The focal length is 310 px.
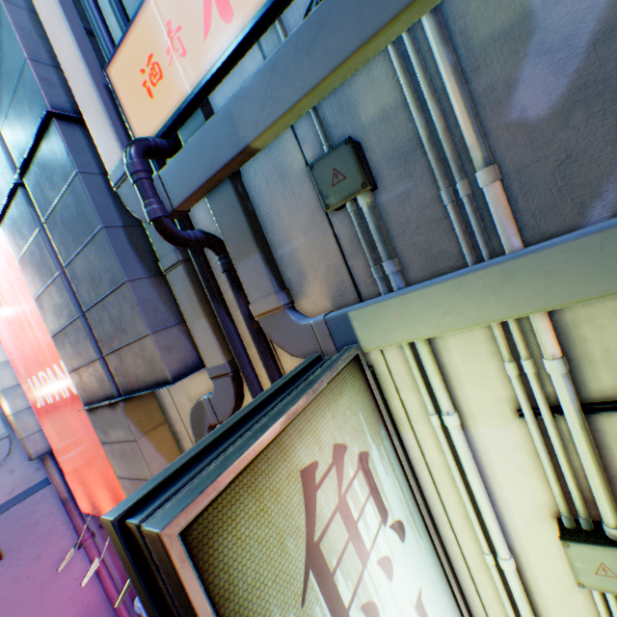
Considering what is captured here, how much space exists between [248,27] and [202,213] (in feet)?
4.40

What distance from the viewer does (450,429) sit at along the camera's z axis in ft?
6.33

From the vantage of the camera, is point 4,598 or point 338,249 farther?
point 4,598

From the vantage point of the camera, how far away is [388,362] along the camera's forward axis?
214 centimetres

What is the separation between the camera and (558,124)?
4.58 ft

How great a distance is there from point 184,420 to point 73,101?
341cm

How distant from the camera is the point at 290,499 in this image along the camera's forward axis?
1173mm

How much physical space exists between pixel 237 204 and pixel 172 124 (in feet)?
2.39

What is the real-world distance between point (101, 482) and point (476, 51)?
22.7 feet

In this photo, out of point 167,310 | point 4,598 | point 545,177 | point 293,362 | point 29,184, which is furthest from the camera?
point 4,598

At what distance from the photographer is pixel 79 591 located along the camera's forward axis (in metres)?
6.23

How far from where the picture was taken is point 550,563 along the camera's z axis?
6.35 ft

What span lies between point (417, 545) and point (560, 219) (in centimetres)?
194

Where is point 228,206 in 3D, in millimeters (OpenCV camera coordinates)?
(-572, -731, 2217)

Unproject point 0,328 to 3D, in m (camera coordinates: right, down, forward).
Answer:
(-5.69, 0.37, 5.70)

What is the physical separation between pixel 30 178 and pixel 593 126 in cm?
444

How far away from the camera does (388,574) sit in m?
1.51

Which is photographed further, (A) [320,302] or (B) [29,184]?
(B) [29,184]

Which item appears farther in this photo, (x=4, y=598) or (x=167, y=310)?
(x=4, y=598)

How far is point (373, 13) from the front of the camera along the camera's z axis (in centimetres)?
132

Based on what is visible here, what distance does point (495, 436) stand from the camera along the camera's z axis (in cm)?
191

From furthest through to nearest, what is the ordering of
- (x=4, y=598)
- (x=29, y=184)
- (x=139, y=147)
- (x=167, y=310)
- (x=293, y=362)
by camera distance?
(x=4, y=598) → (x=29, y=184) → (x=167, y=310) → (x=293, y=362) → (x=139, y=147)

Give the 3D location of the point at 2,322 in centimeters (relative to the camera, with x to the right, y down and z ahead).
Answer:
(-551, 25, 555)
